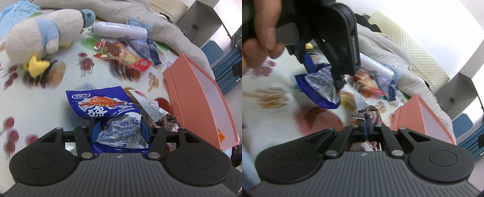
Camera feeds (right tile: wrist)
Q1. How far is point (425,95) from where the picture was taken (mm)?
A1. 709 mm

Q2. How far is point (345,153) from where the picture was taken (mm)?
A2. 57 mm

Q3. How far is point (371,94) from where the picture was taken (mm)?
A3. 427 mm

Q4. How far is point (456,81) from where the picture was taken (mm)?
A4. 1578 mm

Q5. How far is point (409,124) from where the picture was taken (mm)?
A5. 248 mm

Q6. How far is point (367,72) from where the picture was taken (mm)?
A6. 550 mm

